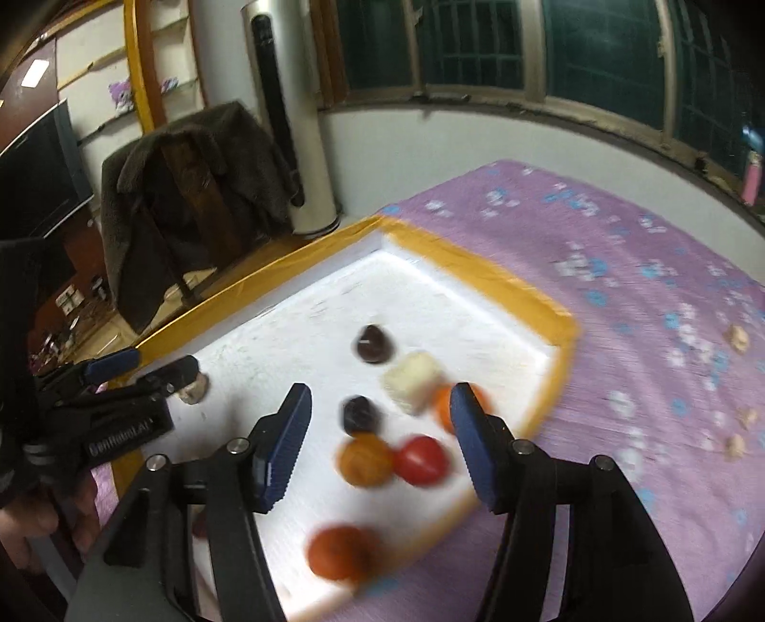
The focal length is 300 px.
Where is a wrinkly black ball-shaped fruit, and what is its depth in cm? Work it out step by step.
Position in the image: (359, 413)
Endpoints: (342, 416), (379, 413)
Size in pixels = √((379 − 342)² + (416 − 413)²) = 37 px
Real size ≈ 2.2 cm
Depth = focal length × real size / size in pixels = 300 × 2.2 / 37 = 17.8 cm
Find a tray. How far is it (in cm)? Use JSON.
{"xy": [288, 325], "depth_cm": 23.6}
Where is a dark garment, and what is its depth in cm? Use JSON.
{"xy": [251, 173], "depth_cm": 76.7}
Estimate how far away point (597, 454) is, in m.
0.134
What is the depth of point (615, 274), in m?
0.252
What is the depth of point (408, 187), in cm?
151.8
